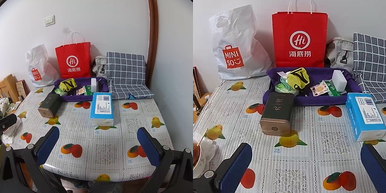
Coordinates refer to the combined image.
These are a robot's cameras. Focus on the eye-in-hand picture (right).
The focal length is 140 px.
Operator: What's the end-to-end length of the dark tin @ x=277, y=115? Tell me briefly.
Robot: My estimate is 132 mm.
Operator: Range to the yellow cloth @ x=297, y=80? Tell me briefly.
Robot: It's about 483 mm away.
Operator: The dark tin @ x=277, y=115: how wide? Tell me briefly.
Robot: Something like 80 mm.
